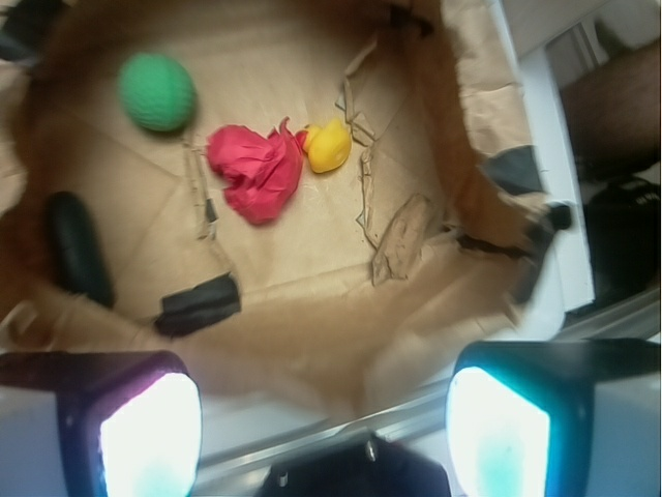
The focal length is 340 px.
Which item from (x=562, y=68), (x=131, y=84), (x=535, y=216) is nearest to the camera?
(x=535, y=216)

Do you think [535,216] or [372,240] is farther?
[372,240]

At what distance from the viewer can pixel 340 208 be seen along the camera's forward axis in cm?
23.1

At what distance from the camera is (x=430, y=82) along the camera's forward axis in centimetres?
23.0

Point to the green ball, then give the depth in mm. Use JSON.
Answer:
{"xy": [156, 92], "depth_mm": 185}

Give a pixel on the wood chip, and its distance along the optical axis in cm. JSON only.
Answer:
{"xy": [403, 239], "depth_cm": 23.3}

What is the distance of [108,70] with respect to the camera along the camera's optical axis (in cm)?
20.0

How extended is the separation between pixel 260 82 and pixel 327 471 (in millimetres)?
251

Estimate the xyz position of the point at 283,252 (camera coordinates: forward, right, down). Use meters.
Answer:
(0.224, -0.020, -0.001)

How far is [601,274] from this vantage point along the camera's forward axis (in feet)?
0.904

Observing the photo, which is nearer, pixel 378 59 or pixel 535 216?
pixel 535 216

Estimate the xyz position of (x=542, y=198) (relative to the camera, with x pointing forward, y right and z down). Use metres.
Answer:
(0.129, 0.090, -0.022)

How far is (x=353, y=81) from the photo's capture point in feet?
0.758

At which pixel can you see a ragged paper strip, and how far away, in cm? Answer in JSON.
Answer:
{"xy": [362, 144], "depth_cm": 23.3}

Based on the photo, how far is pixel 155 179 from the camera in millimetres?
207

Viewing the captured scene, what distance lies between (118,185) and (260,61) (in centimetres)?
12.0

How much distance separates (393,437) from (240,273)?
0.504 ft

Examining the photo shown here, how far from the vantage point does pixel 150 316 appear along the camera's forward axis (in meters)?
0.207

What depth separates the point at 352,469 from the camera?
0.205 meters

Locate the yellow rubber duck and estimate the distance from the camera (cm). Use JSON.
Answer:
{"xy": [328, 144], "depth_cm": 21.5}

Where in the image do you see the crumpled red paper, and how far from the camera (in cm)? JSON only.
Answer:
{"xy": [253, 171], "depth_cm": 19.2}
